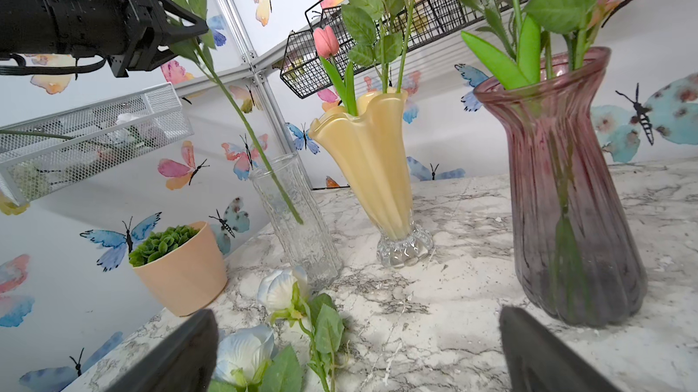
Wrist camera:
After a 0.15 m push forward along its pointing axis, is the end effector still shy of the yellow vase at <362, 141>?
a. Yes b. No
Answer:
a
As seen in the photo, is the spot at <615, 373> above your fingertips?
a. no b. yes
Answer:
a
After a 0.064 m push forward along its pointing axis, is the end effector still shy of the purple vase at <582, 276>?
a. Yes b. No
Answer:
a
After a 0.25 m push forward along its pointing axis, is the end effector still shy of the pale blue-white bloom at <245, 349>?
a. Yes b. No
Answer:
b
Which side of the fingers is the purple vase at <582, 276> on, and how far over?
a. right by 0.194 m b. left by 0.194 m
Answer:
a
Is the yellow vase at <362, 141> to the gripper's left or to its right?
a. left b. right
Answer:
b
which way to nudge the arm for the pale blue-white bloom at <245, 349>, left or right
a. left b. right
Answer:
a
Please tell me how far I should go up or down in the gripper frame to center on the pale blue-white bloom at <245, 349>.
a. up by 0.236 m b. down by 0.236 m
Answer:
b
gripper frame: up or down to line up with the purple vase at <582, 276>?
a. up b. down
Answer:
b
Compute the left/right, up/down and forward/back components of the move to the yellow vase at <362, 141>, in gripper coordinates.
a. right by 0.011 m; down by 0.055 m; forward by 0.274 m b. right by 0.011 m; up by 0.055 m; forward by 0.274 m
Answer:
a
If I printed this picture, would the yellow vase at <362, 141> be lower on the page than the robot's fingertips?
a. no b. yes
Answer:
a
